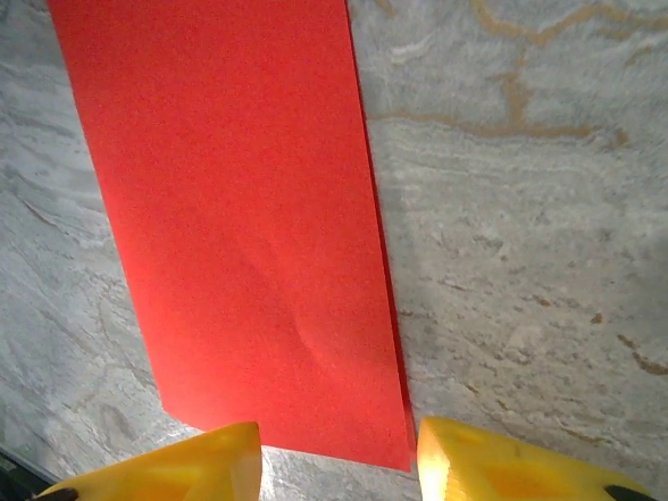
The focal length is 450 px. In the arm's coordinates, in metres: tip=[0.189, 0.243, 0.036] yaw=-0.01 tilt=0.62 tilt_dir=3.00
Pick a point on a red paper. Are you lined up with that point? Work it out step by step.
Red paper: pixel (218, 107)
Going straight down, the gripper lands at: (389, 389)
Gap right in the picture ≈ -0.048 m
Gap up in the picture ≈ 0.067 m
Picture right, in the arm's axes = (cos(yaw), sin(yaw)) = (cos(-0.01), sin(-0.01)) = (1.000, -0.010)
Picture up, in the arm's axes = (-sin(yaw), cos(yaw)) = (0.010, 1.000)
Move = gap right × picture right + gap up × picture up = -0.048 × (1.000, -0.010) + 0.067 × (0.010, 1.000) = (-0.047, 0.067) m
Target = tip + move = (0.189, 0.243) + (-0.047, 0.067) = (0.142, 0.310) m
Distance to move = √((-0.047)² + 0.067²) = 0.082 m
Lined up (within 0.02 m)? 0.082 ≥ 0.02, so no
